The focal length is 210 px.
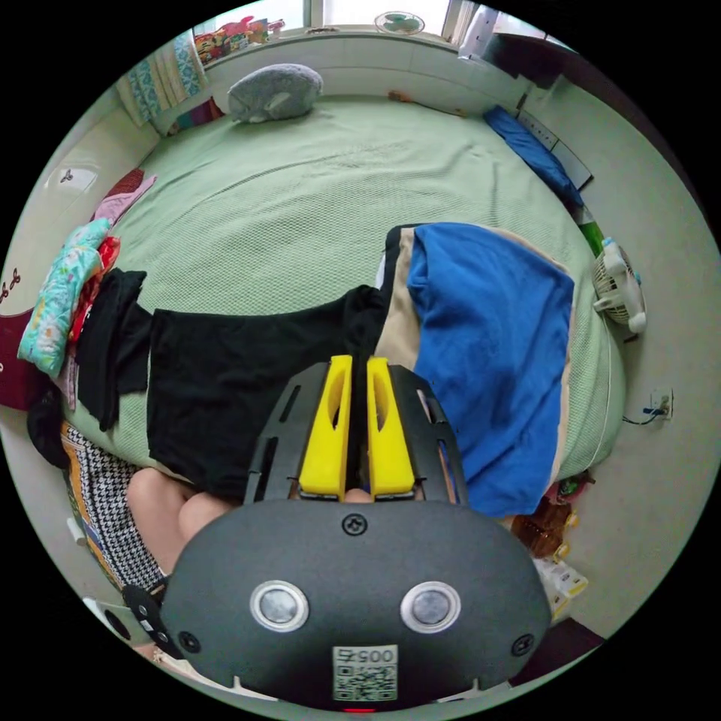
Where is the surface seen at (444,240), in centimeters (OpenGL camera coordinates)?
(6.9, 10.5, -15.3)

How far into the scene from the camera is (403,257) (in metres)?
0.194

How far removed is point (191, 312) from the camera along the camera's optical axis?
303mm

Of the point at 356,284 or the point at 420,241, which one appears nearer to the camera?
the point at 420,241

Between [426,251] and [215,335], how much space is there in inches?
12.98

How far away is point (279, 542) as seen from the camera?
39 mm

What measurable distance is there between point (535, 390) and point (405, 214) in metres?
0.366

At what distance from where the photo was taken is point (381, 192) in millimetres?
346

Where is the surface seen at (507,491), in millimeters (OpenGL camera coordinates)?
(155, -137, -167)

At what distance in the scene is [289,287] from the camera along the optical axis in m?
0.313

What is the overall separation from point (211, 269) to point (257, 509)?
0.434m

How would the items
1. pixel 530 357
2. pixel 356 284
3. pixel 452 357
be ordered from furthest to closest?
1. pixel 356 284
2. pixel 530 357
3. pixel 452 357

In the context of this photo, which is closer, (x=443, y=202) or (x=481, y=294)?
(x=481, y=294)

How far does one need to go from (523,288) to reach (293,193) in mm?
457

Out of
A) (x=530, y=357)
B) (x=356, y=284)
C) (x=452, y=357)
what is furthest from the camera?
(x=356, y=284)

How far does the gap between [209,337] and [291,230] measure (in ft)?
0.795

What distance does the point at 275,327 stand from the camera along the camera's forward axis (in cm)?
29.4

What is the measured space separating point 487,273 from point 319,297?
0.239 m

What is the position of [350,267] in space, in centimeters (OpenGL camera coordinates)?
(-2.1, 15.4, -31.7)

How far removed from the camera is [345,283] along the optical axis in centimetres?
31.2

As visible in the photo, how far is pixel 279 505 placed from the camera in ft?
0.153

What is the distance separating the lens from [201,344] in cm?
29.0
